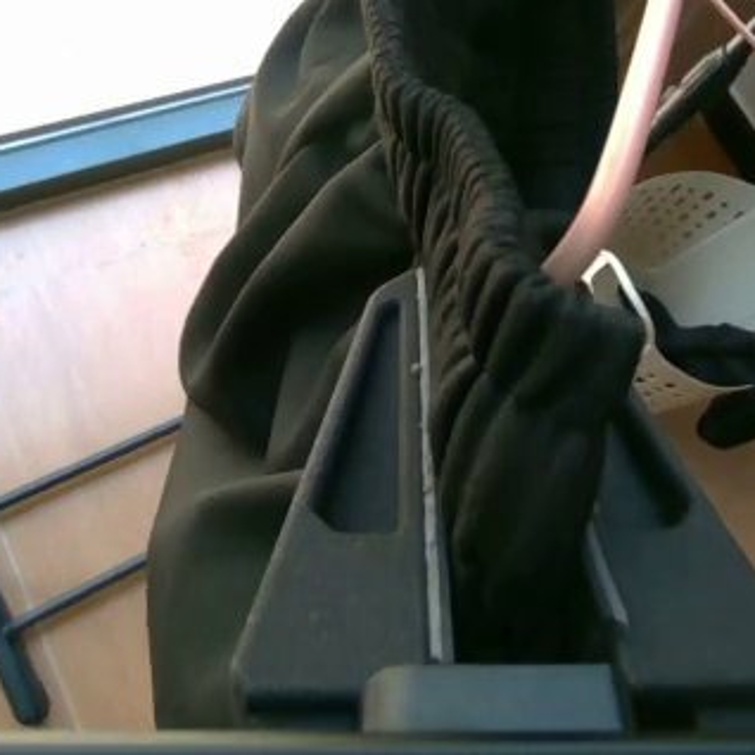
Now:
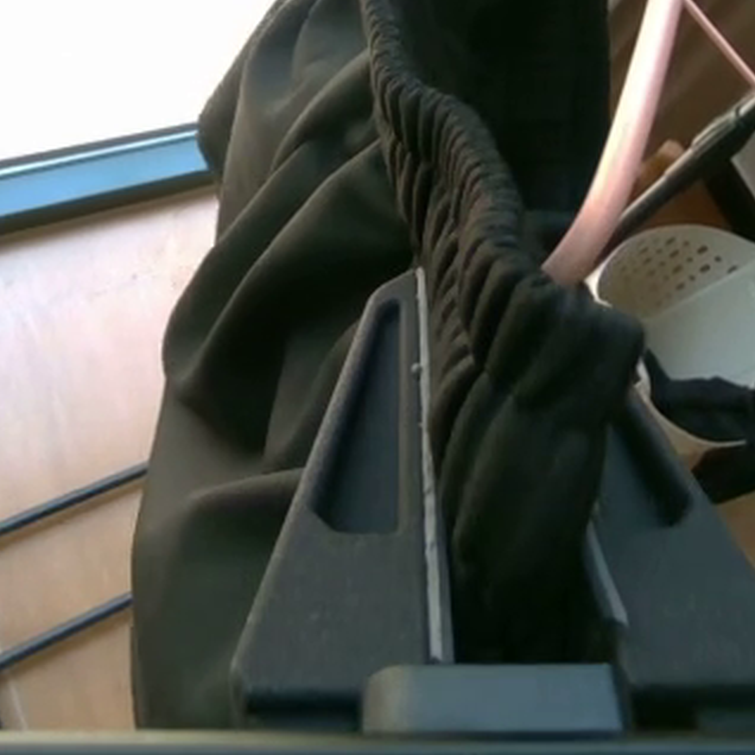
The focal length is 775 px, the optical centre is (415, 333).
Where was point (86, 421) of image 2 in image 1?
[102, 386]
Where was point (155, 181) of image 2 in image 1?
[157, 149]
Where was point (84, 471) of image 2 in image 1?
[103, 434]
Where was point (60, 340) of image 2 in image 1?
[73, 309]
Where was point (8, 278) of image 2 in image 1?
[19, 250]
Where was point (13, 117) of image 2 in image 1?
[15, 90]
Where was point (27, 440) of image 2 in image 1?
[46, 406]
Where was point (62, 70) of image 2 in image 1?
[61, 40]
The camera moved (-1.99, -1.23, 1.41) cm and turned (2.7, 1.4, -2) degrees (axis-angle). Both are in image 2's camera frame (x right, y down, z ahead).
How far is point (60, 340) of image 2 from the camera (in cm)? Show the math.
Same point in image 1: (73, 309)
Lens distortion: small
Corrected for the turn = (73, 309) rotated by (-2.7, -1.4, 2) degrees = (51, 333)
Shift in x = 51 - 60 = -9 px, too small to triangulate
Estimated depth ≈ 125.0 cm
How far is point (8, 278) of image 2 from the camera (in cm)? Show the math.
Same point in image 1: (19, 250)
Lens distortion: small
Corrected for the turn = (19, 250) rotated by (-2.7, -1.4, 2) degrees = (-1, 272)
Shift in x = -1 - 8 = -9 px, too small to triangulate
Estimated depth ≈ 126.1 cm
